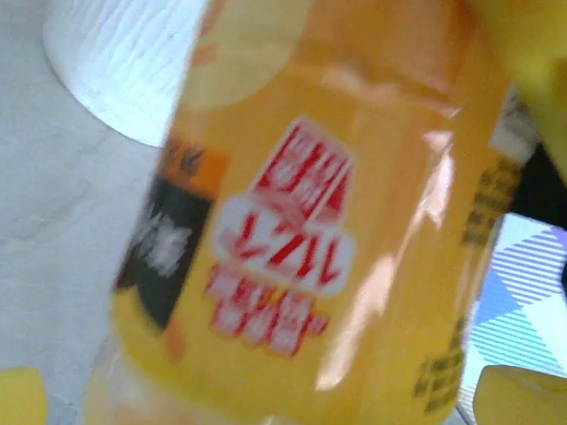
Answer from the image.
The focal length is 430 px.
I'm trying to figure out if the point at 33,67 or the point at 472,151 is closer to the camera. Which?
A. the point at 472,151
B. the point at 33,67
A.
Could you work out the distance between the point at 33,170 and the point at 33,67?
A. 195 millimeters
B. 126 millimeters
B.
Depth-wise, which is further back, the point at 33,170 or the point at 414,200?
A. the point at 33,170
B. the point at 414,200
A.
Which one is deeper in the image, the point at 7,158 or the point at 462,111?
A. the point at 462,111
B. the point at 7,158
B.
